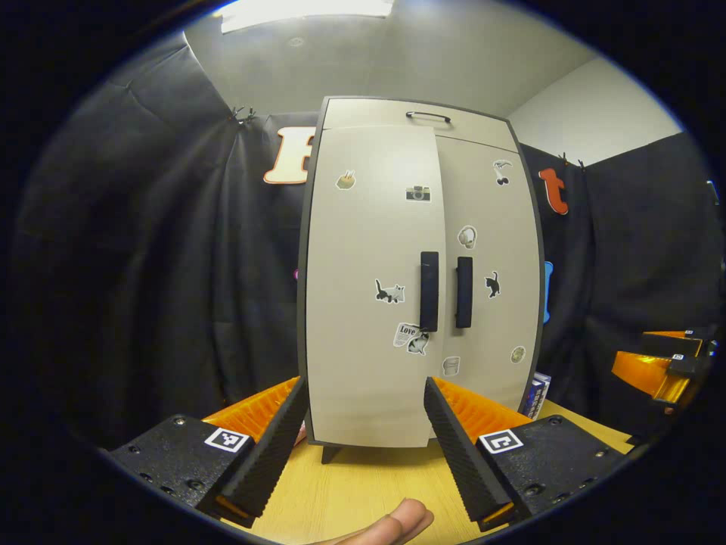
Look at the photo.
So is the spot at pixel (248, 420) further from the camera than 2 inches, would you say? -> Yes.
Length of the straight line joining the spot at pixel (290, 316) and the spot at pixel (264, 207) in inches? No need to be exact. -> 17
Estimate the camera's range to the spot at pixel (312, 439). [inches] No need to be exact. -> 15
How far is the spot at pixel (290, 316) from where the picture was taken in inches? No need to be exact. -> 30
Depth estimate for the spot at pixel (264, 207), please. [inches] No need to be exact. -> 30
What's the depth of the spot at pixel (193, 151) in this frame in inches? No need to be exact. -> 21
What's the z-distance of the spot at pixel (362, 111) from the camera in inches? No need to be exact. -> 18
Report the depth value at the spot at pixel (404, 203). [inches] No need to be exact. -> 16
